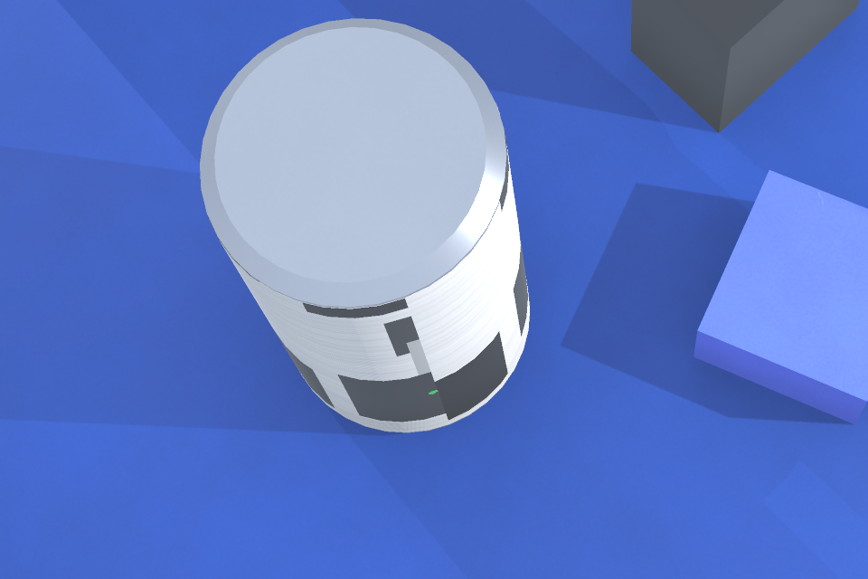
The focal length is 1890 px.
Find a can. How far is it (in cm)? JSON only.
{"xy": [373, 219], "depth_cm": 39.3}
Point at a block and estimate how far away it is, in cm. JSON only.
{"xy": [796, 299], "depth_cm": 48.0}
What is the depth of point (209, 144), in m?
0.404
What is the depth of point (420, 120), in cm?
39.9
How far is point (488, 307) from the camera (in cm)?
43.6
